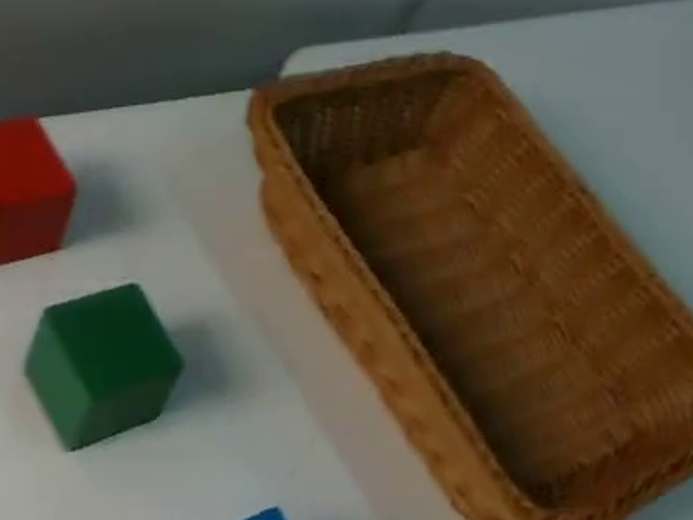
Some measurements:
Input: Locate the basket with one point.
Output: column 352, row 336
Input: how far pixel column 45, row 120 from pixel column 520, row 183
[cm]
Output: Just about 28.3 cm.
